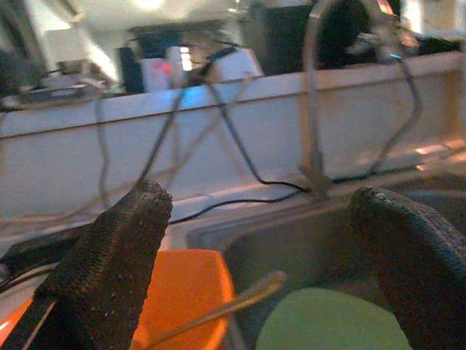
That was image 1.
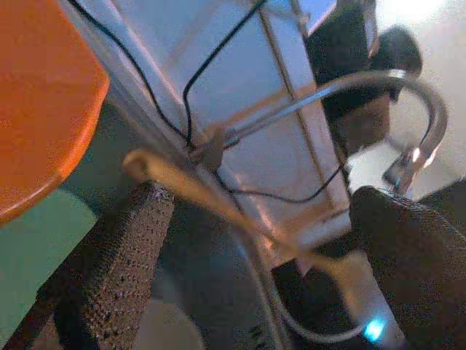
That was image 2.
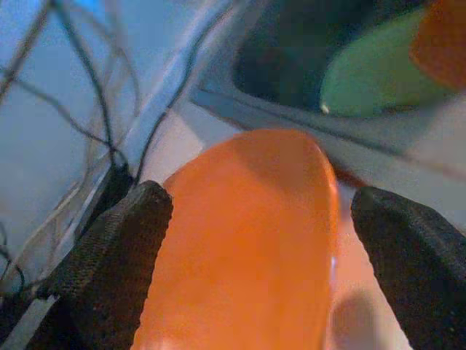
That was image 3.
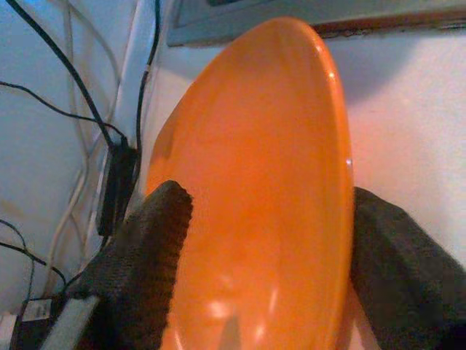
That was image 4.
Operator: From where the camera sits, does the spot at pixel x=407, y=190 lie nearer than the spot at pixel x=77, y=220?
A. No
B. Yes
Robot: B
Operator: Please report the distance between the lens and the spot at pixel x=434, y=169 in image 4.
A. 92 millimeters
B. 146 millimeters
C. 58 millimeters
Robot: A
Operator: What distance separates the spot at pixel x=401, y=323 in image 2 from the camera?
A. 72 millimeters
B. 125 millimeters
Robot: A
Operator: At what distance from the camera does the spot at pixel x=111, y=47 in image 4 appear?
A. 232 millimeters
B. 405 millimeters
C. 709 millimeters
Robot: B
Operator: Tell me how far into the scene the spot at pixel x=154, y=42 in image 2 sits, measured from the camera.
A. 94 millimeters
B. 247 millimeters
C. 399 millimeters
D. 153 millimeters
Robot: C
